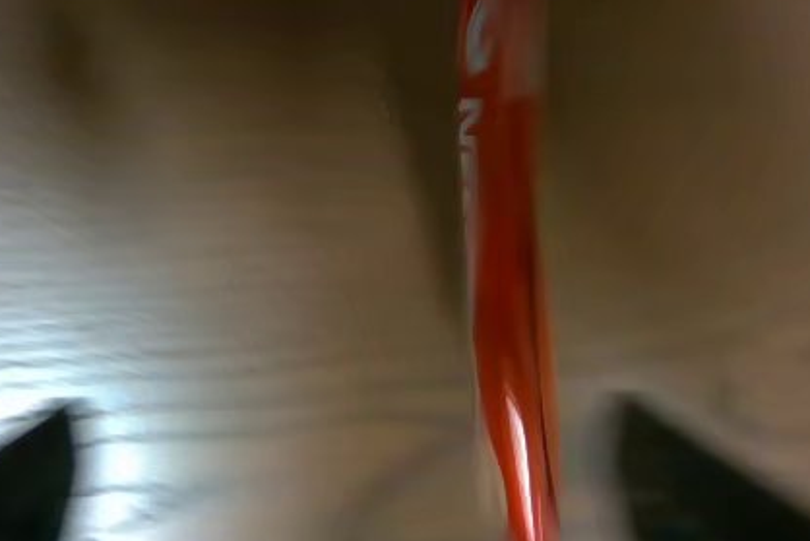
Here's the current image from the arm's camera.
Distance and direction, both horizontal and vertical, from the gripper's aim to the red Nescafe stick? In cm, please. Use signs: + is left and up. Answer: -5, +5
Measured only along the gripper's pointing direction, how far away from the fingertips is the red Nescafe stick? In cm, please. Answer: 12
